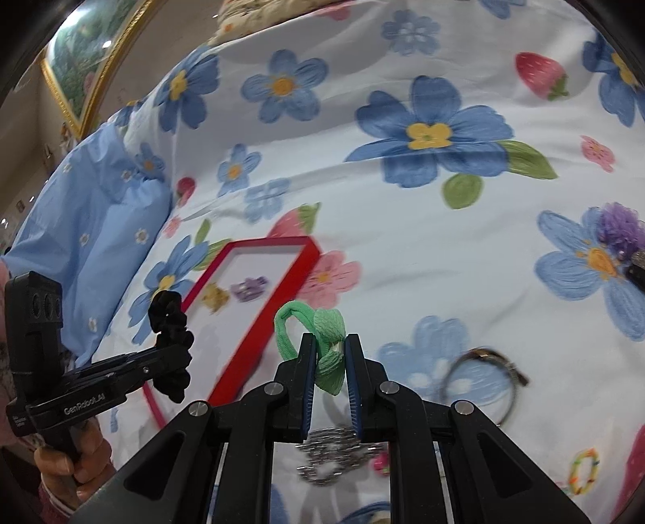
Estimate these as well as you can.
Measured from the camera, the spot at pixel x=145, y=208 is 60.4 centimeters away.
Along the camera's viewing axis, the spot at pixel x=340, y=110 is 39.0 centimeters out.
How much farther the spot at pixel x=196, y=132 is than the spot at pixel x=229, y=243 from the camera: 7.3 centimeters.
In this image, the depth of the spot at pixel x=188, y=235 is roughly 54.3 centimeters.
